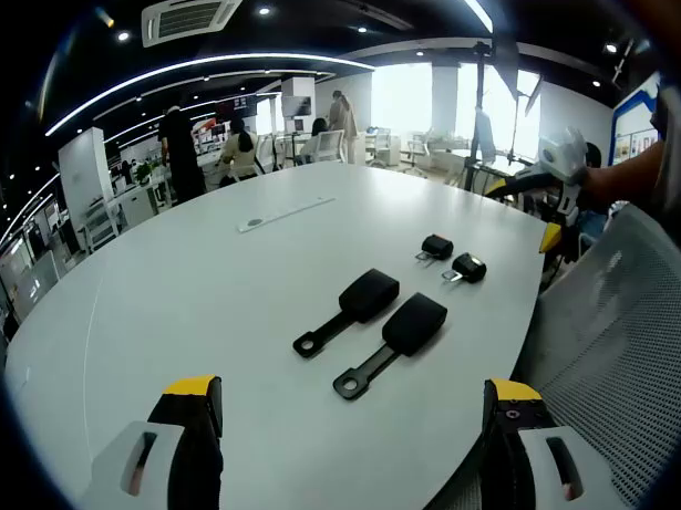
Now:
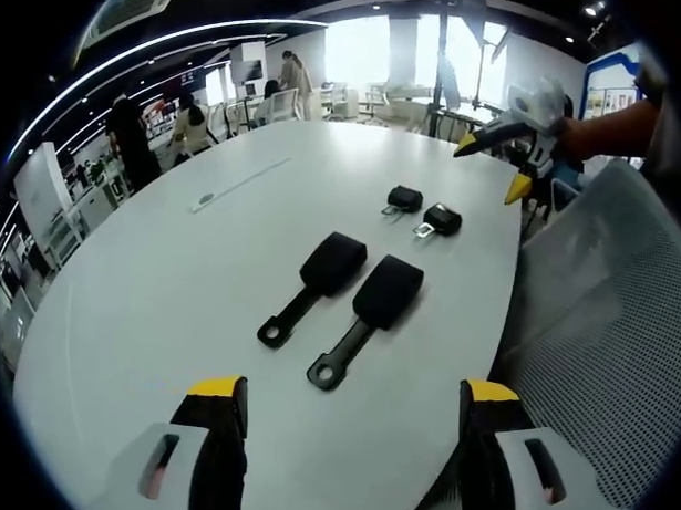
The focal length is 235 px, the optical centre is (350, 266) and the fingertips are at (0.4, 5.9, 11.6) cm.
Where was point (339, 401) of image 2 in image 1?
[361, 410]
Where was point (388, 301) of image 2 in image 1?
[414, 331]
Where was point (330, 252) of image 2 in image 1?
[367, 285]
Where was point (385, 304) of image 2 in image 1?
[411, 334]
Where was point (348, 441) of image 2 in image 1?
[363, 447]
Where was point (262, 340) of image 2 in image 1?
[297, 350]
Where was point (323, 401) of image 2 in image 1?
[347, 408]
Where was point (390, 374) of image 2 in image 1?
[408, 393]
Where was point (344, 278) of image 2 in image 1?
[377, 308]
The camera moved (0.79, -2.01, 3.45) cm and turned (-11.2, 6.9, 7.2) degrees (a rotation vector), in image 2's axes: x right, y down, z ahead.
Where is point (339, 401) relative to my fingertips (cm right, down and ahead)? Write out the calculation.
Match in image 1: (361, 410)
Lens distortion: too large to triangulate
Depth ≈ 17.8 cm
Right of the camera ≈ -1.0 cm
Down from the camera ≈ 11.5 cm
From the fingertips = (right, down, depth) − fingertips = (-1.0, 11.5, 17.8) − (0.4, 5.9, 11.6) = (-1.4, 5.6, 6.2) cm
Is that point where the fingertips would close? no
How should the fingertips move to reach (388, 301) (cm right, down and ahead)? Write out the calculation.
Match in image 1: (414, 331)
Lens distortion: too large to triangulate
Depth ≈ 21.8 cm
Right of the camera = (x − centre x) × depth ÷ focal length = (388 − 350) × 21.8 ÷ 235 = 3.5 cm
Down from the camera = (y − centre y) × depth ÷ focal length = (301 − 266) × 21.8 ÷ 235 = 3.2 cm
From the fingertips = (right, down, depth) − fingertips = (3.5, 3.2, 21.8) − (0.4, 5.9, 11.6) = (3.1, -2.7, 10.2) cm
Is that point where the fingertips would close? no
